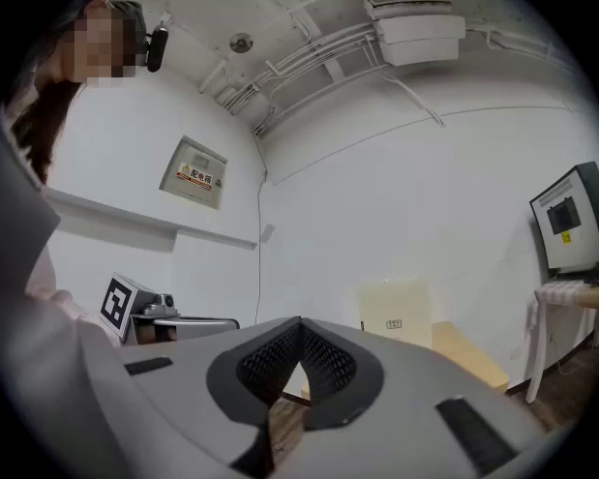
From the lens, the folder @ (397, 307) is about 38.6 centimetres away.
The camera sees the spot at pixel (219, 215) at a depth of 97.1 centimetres.
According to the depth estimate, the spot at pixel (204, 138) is 94.6 centimetres from the camera.
